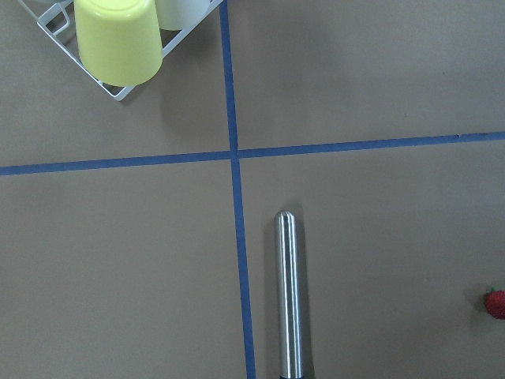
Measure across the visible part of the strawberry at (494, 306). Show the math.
Actual span: about 2.9 cm
Edge pixels: (494, 290), (494, 317)
Span in the image = 317 - 290 = 27 px
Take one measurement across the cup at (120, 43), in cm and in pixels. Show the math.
Actual span: about 7.1 cm
Edge pixels: (78, 43), (161, 43)
Span in the image = 161 - 78 = 83 px
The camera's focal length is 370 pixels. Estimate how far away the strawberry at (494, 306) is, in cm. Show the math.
Distance = focal length * actual span / span in the image = 370 * 2.9 / 27 = 39.7 cm
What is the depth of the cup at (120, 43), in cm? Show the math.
Distance = focal length * actual span / span in the image = 370 * 7.1 / 83 = 31.7 cm
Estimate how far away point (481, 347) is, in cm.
41.0
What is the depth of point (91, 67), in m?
0.332
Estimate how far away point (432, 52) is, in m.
0.444
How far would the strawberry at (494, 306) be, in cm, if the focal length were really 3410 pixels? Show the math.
Distance = focal length * actual span / span in the image = 3410 * 2.9 / 27 = 366.3 cm
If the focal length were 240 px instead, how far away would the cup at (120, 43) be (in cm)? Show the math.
Distance = focal length * actual span / span in the image = 240 * 7.1 / 83 = 20.5 cm
